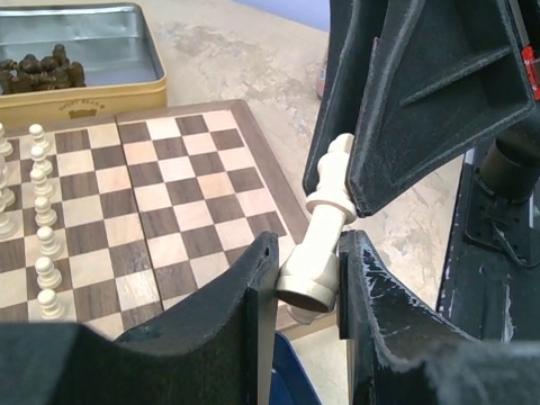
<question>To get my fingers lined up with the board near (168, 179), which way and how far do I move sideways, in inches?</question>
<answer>left: 6.2</answer>
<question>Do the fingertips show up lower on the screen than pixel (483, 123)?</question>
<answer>yes</answer>
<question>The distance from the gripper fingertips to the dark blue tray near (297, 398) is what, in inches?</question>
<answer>9.3</answer>
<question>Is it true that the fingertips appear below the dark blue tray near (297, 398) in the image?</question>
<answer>no</answer>
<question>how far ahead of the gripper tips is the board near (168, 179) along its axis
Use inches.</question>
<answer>8.5</answer>
